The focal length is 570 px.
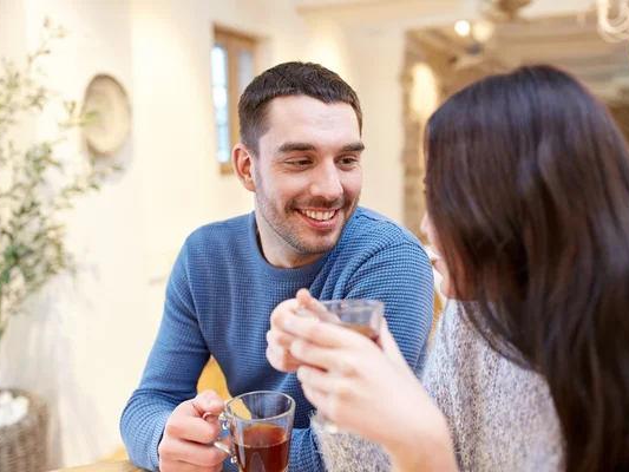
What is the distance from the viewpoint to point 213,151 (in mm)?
3972

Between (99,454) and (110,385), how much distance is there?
344 mm

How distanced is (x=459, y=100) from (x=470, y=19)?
4405mm

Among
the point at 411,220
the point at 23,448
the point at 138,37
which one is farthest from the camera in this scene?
the point at 411,220

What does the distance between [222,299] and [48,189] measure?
5.11 feet

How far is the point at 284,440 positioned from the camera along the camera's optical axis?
901 millimetres

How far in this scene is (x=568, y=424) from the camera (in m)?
0.72

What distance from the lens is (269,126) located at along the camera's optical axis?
4.19 ft

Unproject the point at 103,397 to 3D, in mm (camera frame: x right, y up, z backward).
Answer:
(-1078, -822, -2931)

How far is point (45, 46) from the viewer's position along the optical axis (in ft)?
8.13

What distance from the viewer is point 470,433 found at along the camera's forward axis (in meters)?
0.98

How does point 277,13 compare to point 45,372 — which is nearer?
point 45,372

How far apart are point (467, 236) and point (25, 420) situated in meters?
2.20

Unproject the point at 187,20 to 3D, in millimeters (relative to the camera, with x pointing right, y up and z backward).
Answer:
(-794, 1341, -3572)

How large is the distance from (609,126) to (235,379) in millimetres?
959

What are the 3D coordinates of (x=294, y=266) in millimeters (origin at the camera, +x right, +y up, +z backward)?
(-46, -69, -1313)

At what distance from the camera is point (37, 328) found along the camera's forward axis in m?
2.63

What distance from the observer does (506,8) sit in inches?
137

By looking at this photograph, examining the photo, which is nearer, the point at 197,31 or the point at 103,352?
the point at 103,352

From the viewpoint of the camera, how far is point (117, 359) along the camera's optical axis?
3.04 m

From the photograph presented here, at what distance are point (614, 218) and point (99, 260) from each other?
2595 mm

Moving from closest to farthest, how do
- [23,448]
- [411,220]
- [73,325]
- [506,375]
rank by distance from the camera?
[506,375] < [23,448] < [73,325] < [411,220]
